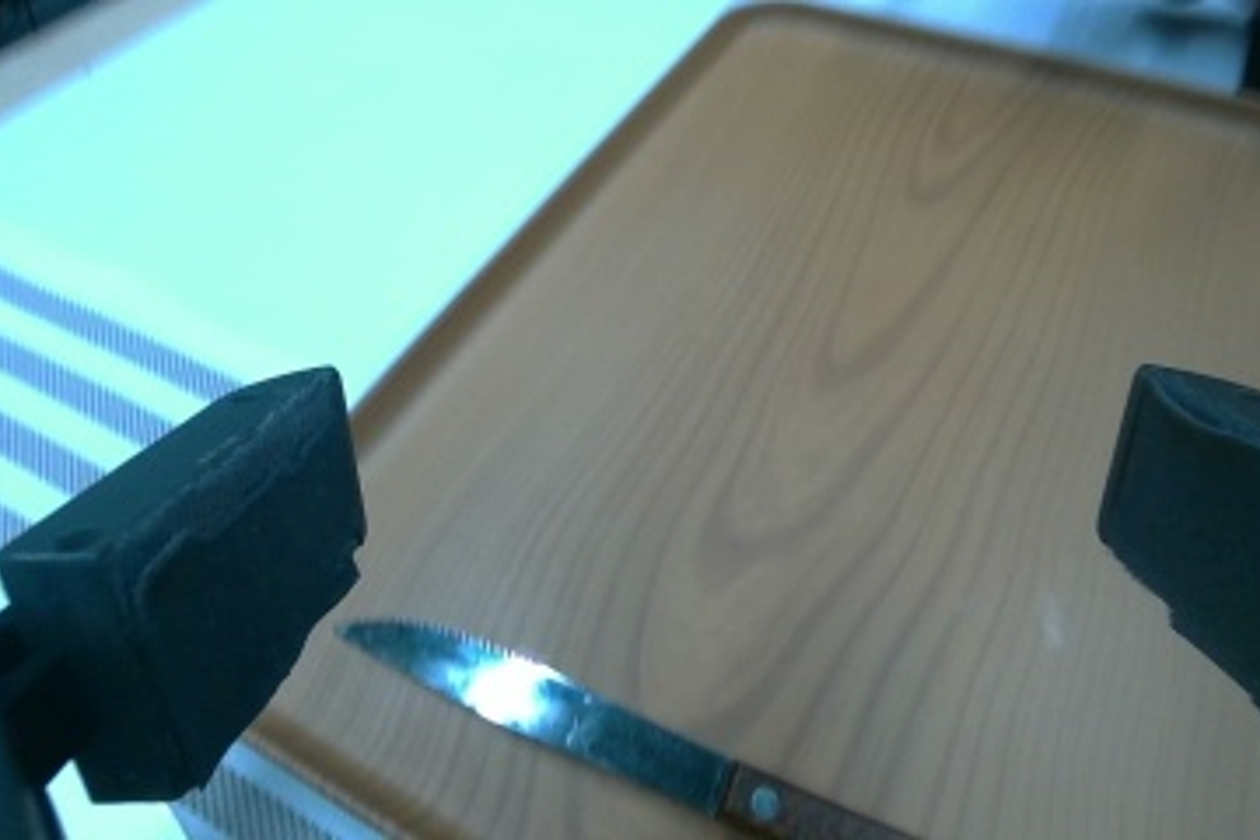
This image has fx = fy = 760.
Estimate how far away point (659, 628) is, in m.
0.20
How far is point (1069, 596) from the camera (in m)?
0.20
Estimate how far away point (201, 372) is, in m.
0.26
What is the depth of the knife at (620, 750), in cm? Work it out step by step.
Actual size ~ 1.4 cm
Edge pixels: (611, 771), (637, 714)
Size in the image = sqrt((637 - 611)**2 + (771 - 714)**2) = 63 px
Distance from the camera = focal length * actual size / size in the image = 760 * 1.4 / 63 = 16.9 cm
